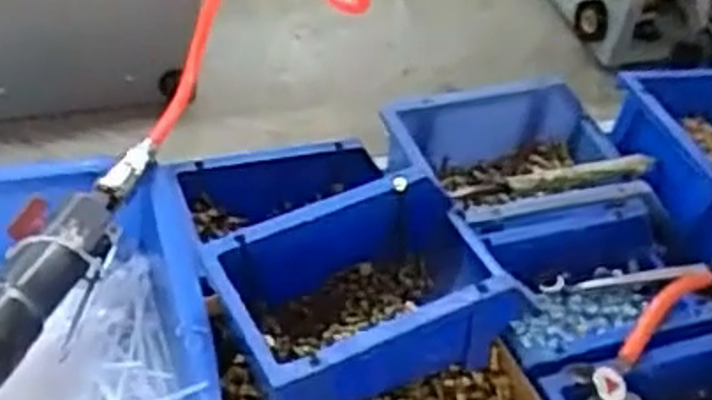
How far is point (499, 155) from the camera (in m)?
0.68
